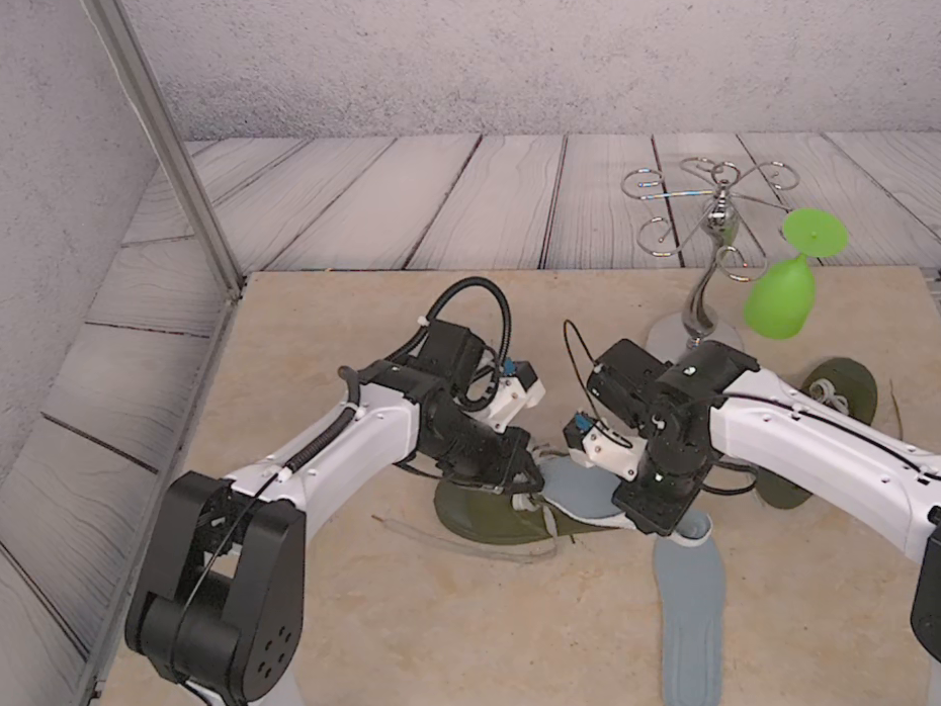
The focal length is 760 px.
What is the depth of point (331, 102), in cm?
104.4
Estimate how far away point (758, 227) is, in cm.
88.6
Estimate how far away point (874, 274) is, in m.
1.249
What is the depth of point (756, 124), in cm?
107.6
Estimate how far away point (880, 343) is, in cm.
115.2
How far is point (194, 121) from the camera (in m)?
1.059
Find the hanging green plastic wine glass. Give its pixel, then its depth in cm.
(777, 299), 96.8 cm
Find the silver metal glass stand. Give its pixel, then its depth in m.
(725, 192), 0.901 m
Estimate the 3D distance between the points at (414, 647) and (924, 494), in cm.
59.6
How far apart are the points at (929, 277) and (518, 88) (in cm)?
74.7
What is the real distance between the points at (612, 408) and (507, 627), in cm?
33.3
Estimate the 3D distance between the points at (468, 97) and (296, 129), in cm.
25.1
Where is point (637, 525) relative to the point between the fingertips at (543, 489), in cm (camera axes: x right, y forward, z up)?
10.1, -5.4, -2.8
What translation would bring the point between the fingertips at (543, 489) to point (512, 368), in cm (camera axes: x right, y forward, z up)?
-3.5, -2.1, 13.8
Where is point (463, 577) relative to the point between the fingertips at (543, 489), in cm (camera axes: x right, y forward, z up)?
-9.6, 4.2, -11.4
